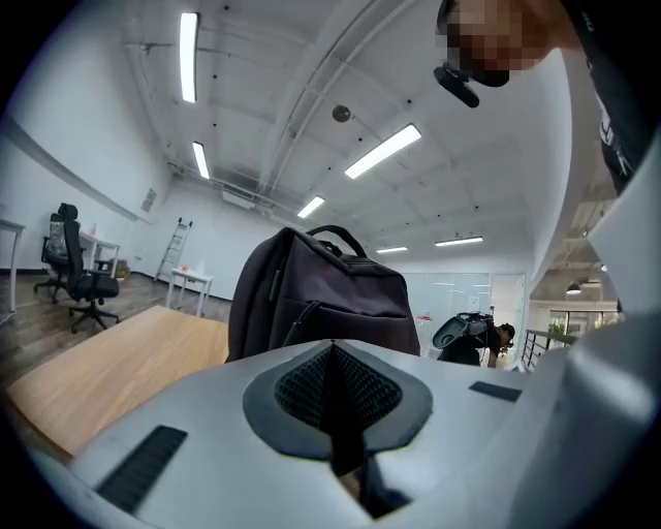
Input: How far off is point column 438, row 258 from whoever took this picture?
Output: 15.3 feet.
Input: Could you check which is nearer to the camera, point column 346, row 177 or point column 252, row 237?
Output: Point column 346, row 177.
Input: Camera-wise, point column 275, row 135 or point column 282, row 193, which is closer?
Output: Point column 275, row 135.
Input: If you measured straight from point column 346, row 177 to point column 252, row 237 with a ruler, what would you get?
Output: 10.2 feet.
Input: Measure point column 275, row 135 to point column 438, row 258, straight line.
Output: 18.3 feet.
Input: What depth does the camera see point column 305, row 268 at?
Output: 0.6 feet.
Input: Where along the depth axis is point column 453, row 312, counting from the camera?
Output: 12.4 feet.
